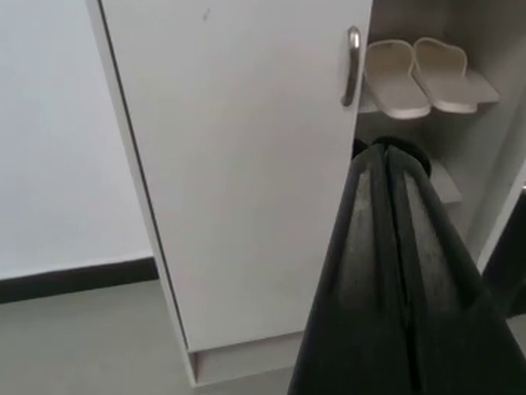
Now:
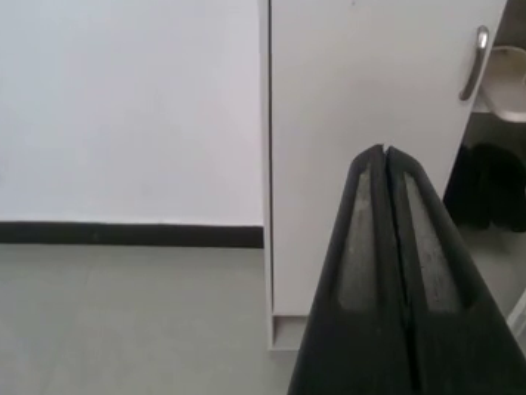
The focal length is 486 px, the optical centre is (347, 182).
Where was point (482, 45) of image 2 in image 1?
[356, 45]
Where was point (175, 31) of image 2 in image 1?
[22, 58]
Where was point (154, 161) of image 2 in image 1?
[28, 205]
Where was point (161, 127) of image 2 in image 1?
[29, 166]
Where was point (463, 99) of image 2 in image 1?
[346, 105]
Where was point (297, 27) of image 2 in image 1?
[146, 48]
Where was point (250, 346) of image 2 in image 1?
[171, 386]
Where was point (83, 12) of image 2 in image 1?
out of view
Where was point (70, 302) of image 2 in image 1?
out of view
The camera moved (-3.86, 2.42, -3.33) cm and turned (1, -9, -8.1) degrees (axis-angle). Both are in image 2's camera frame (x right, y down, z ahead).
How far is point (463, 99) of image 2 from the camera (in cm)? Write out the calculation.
Match in image 1: (346, 105)
Lens distortion: small
Without the rotation = (346, 105) rotated by (-1, 9, 8.1) degrees = (433, 119)
Shift in x = 433 - 463 = -30 px
Pixels from centre = 433 - 347 = 86 px
Depth = (focal length * move right - pixels from centre * move ahead) / shift = (486 * (-3.86) - 86 * (-3.33)) / (-30) = (-1875.96 - (-286.38)) / (-30) = -1589.58 / (-30) = 53.0 cm
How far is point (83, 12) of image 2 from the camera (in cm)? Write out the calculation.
Match in image 1: out of view, so can't triangulate
Estimated depth: about 70.3 cm
